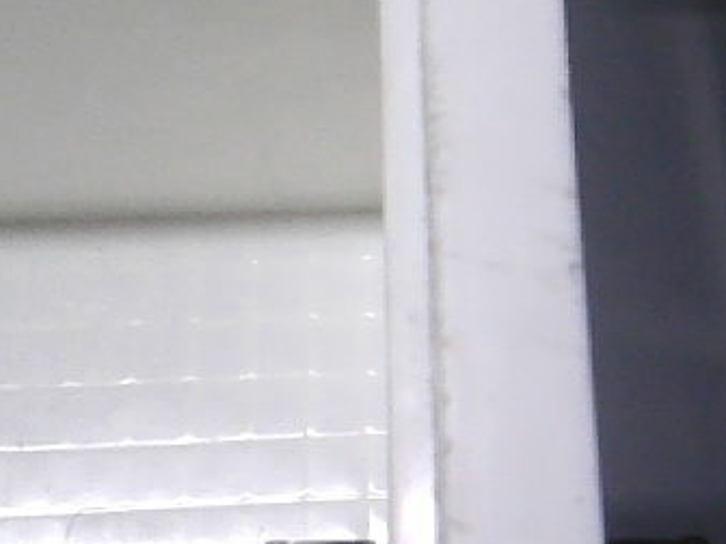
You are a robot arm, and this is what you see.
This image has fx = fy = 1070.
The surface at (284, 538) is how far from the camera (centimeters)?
I'd say 34.3 cm.
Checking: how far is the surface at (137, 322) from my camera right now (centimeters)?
32.9 cm.
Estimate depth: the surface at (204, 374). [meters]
0.323 m from the camera.
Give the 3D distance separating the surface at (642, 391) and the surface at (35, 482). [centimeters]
Somewhere around 92.3 cm.
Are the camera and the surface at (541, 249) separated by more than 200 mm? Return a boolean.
false
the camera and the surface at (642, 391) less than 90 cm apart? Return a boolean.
false
